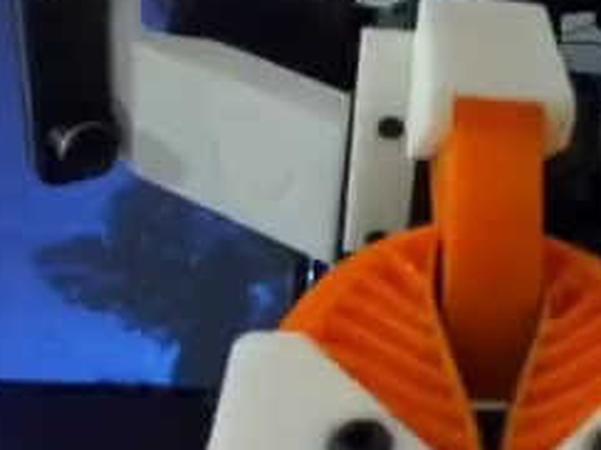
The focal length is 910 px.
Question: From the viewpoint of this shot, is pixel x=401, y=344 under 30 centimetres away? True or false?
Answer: True.

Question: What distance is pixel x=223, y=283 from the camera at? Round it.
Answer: I'd say 256 centimetres.

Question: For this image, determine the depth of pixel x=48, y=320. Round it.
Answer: I'd estimate 253 centimetres.

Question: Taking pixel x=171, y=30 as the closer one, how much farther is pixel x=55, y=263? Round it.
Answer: by 225 centimetres

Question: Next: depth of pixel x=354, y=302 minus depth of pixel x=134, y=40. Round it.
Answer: Something like -14 centimetres.

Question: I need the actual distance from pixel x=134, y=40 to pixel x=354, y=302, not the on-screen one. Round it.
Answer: 18 centimetres or so.

